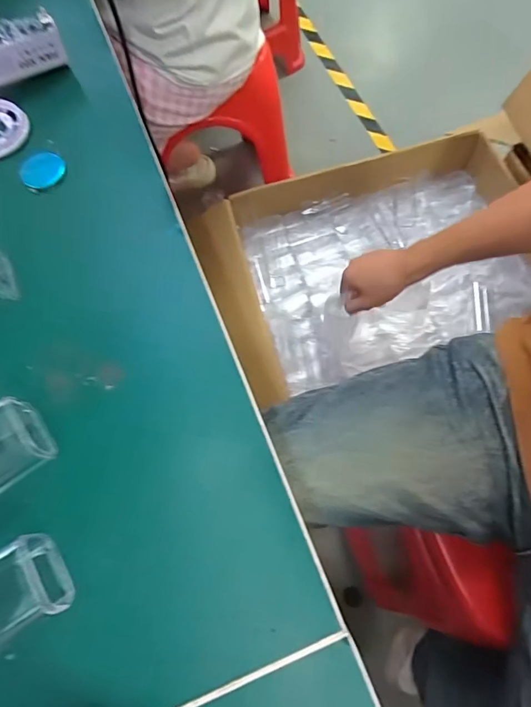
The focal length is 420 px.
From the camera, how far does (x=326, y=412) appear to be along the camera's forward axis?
414mm

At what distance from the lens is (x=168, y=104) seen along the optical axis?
63.4 centimetres

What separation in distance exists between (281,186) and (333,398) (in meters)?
0.500

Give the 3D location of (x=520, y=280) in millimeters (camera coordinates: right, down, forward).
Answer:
(468, -134, 763)

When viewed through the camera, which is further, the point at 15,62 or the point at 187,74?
the point at 187,74

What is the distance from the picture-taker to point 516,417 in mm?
375

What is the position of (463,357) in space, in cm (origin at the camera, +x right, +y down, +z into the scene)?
(19.8, 0.4, 41.6)

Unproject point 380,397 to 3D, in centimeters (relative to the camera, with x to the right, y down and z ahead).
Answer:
(11.4, 4.4, 41.3)

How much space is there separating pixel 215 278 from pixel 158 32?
339mm

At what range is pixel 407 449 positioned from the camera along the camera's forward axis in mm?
389

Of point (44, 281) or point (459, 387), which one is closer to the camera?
point (44, 281)

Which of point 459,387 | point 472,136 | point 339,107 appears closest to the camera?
point 459,387

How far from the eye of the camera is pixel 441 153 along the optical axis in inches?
31.61

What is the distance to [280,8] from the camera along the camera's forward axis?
1327 mm

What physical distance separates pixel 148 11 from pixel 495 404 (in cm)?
62.8

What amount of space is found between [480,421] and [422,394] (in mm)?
55

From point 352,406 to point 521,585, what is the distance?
0.240 meters

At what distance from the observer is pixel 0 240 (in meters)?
0.313

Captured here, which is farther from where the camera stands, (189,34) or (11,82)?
(189,34)

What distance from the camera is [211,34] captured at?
0.569 meters

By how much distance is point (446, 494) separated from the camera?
394 millimetres

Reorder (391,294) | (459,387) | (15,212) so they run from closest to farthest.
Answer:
(15,212) < (459,387) < (391,294)

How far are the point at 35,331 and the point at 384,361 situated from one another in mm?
580
